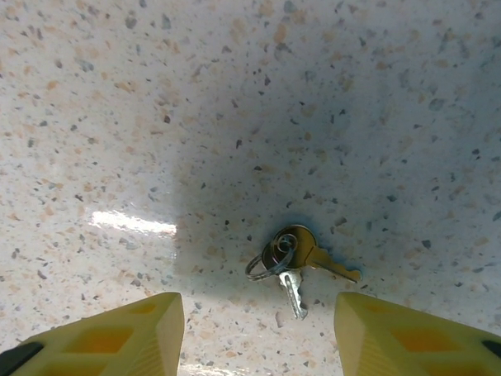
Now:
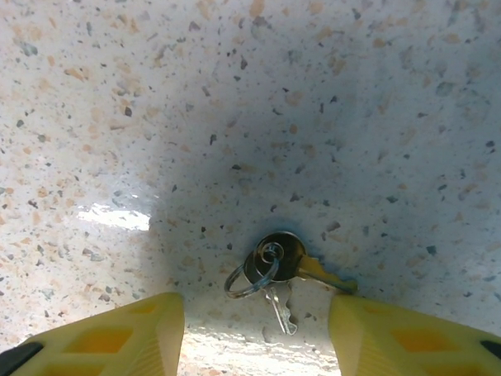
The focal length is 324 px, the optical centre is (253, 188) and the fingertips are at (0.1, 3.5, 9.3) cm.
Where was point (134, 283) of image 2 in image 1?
[163, 270]
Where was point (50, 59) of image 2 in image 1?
[104, 75]
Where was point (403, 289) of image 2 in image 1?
[401, 279]
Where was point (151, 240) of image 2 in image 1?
[180, 231]
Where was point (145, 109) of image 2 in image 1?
[182, 117]
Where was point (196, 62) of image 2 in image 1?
[227, 79]
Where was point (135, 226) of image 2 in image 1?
[167, 219]
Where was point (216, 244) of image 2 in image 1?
[238, 235]
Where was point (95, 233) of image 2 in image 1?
[131, 224]
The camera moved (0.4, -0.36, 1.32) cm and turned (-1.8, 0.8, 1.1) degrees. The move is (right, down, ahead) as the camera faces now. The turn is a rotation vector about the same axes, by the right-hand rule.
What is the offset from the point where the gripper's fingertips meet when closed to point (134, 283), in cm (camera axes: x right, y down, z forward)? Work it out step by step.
Same point in image 1: (163, 270)
Lens distortion: small
Without the rotation = (163, 270) rotated by (1.8, -0.8, -1.1) degrees = (160, 261)
Disparity in x = 160 - 134 = 26 px
Pixels from centre = 160 - 253 = -93 px
Depth = (focal length · move right - pixels from centre · move ahead) / disparity = (324 · 0.4 - (-93) · 1.32) / 26 = (129.6 - (-122.76)) / 26 = 252.36 / 26 = 9.7 cm
Right of the camera = (x - centre x) · depth / focal length = (134 - 253) · 9.7 / 324 = -3.6 cm
Down from the camera = (y - centre y) · depth / focal length = (283 - 188) · 9.7 / 324 = 2.8 cm
From the fingertips = (right, down, depth) - fingertips = (-3.6, 2.8, 9.7) - (0.1, 3.5, 9.3) = (-3.7, -0.7, 0.4) cm
Between the fingers? maybe
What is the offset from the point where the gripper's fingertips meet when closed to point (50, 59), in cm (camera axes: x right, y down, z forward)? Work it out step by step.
Same point in image 1: (104, 75)
Lens distortion: small
Without the rotation = (104, 75) rotated by (1.8, -0.8, -1.1) degrees = (94, 66)
Disparity in x = 94 - 50 = 44 px
Pixels from centre = 94 - 253 = -159 px
Depth = (focal length · move right - pixels from centre · move ahead) / disparity = (324 · 0.4 - (-159) · 1.32) / 44 = (129.6 - (-209.88)) / 44 = 339.48 / 44 = 7.7 cm
Right of the camera = (x - centre x) · depth / focal length = (50 - 253) · 7.7 / 324 = -4.8 cm
Down from the camera = (y - centre y) · depth / focal length = (59 - 188) · 7.7 / 324 = -3.1 cm
From the fingertips = (right, down, depth) - fingertips = (-4.8, -3.1, 7.7) - (0.1, 3.5, 9.3) = (-4.9, -6.6, -1.6) cm
Between the fingers? no
